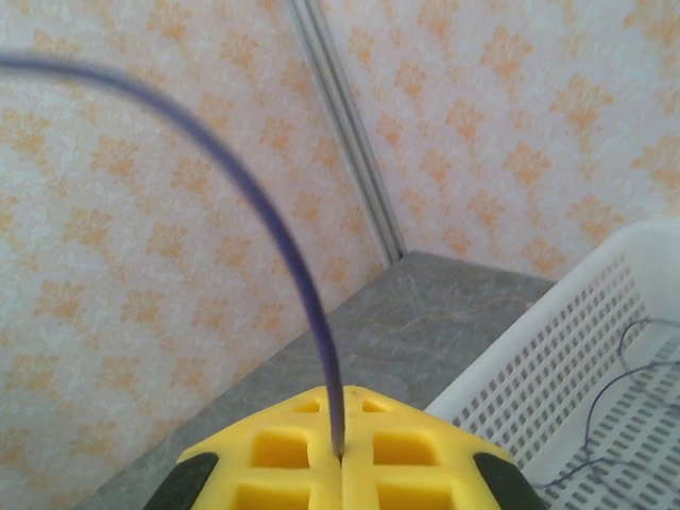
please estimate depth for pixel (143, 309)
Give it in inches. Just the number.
22.0
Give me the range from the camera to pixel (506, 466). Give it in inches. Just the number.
2.4
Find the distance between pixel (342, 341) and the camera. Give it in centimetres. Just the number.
58.8
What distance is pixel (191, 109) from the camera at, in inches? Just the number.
21.8
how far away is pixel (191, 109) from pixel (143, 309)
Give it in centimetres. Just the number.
27.6
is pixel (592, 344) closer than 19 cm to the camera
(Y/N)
N
